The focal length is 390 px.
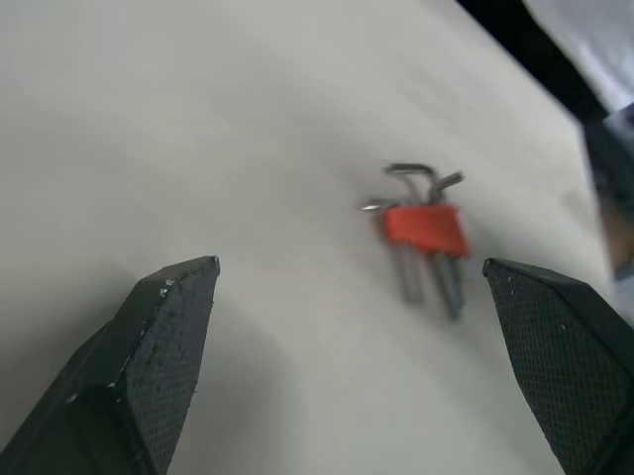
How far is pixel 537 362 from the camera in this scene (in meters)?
0.08

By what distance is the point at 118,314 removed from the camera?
0.216 feet

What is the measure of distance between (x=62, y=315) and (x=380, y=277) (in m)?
0.11

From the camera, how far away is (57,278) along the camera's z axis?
0.10 meters

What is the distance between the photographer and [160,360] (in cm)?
6.8

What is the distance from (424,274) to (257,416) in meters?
0.10

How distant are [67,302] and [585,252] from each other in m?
0.37

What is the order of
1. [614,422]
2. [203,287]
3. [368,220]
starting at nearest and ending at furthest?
[614,422] < [203,287] < [368,220]

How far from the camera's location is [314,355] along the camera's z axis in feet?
0.41

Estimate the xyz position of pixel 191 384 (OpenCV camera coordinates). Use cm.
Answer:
(-2.6, 3.0, 8.2)

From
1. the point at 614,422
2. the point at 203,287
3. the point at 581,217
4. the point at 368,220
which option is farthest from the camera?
the point at 581,217

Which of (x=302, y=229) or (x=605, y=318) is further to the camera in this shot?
(x=302, y=229)

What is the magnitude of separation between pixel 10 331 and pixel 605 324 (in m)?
0.12

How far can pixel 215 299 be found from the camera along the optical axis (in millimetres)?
115

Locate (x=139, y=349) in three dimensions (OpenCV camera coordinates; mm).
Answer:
(-28, 17, 60)

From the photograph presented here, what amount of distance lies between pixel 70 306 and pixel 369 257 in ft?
0.36

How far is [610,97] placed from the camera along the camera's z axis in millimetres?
616

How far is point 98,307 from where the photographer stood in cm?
9.9

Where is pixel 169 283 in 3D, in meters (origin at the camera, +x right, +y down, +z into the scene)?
(-0.027, 0.008, 0.072)

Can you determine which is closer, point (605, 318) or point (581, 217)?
point (605, 318)

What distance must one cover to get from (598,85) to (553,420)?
2.394 feet

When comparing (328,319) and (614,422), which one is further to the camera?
(328,319)

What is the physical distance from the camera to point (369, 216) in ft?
0.59
